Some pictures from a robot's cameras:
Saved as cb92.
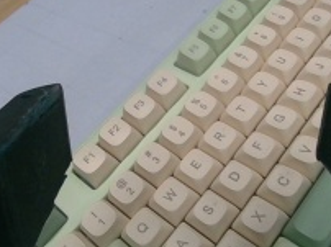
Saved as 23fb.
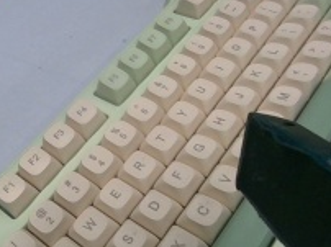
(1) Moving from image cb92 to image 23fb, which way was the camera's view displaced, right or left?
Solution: right
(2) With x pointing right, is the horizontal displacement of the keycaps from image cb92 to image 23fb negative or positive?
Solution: negative
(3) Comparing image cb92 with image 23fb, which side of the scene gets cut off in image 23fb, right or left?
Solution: left
